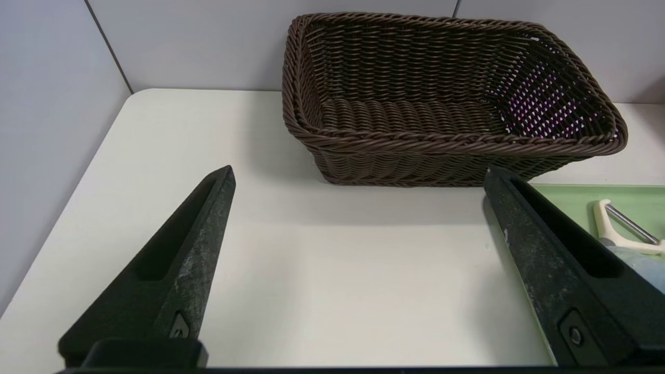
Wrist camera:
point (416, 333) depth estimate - 26.7 centimetres
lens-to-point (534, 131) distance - 36.7 centimetres
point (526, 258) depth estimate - 9.3 centimetres
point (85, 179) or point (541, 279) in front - Point (541, 279)
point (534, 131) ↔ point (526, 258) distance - 33.3 centimetres
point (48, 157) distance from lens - 31.1 centimetres
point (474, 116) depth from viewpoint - 41.7 centimetres
